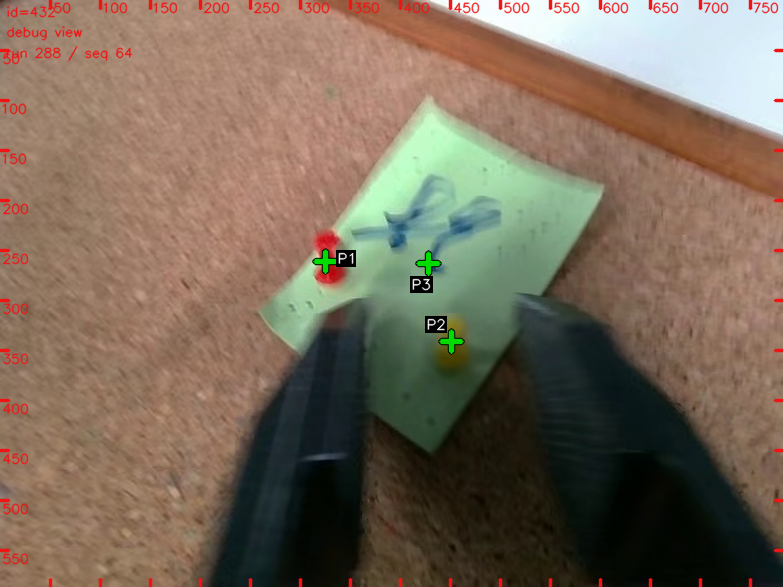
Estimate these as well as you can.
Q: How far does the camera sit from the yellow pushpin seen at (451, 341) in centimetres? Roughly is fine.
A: 10 centimeters
